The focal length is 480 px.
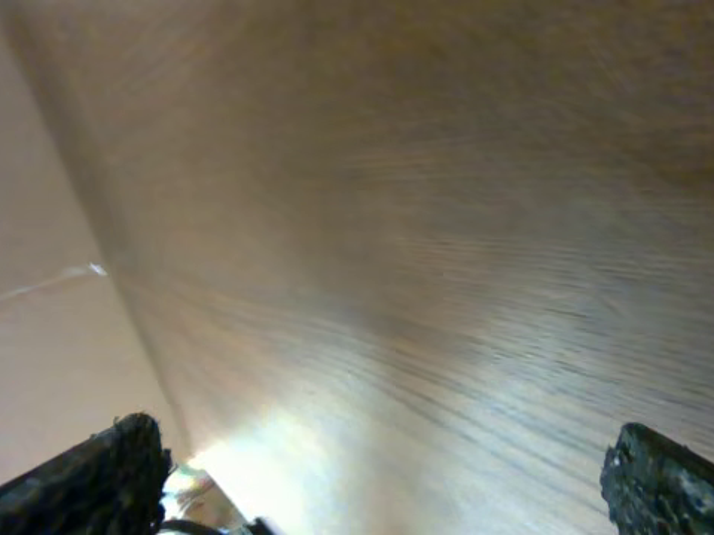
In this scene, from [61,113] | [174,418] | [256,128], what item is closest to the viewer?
[256,128]

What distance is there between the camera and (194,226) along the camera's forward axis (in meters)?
0.356

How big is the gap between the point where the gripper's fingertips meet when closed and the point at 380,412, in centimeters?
13.8

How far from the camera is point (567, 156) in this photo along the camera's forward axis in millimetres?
105

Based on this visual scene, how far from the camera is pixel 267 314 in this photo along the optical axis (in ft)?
0.985

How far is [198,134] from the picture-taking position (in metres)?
0.280

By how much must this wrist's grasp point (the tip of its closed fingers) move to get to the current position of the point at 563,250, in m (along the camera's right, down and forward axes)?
(0.044, -0.039, 0.020)

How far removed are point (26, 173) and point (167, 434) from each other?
491 mm

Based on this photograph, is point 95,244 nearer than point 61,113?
No

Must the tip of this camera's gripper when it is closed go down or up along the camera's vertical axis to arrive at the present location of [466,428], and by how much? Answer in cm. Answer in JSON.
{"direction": "down", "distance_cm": 2.5}

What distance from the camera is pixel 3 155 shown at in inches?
29.10

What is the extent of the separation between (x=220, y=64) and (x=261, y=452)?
14.03 inches

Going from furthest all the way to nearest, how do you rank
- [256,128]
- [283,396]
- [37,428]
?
[37,428], [283,396], [256,128]

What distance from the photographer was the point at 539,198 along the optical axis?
11.5 centimetres

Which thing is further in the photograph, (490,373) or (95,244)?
(95,244)

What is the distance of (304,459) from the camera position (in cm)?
35.7

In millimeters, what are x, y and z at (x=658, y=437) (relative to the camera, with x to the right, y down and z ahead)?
(52, 29, 79)

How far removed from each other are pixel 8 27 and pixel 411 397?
2.708 feet

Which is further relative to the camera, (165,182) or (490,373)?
(165,182)

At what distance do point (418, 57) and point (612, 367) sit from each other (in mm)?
95

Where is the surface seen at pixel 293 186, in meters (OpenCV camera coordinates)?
(-0.027, -0.035, 0.213)

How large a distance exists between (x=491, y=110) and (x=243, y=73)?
0.134 metres

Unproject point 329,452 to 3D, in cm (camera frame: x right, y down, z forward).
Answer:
(-1.7, 11.7, 30.6)

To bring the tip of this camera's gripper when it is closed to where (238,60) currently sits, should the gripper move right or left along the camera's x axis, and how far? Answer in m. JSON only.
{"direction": "left", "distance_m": 0.057}

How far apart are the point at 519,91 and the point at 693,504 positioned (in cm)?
8.7

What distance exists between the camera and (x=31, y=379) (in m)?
0.788

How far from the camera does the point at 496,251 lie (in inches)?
5.23
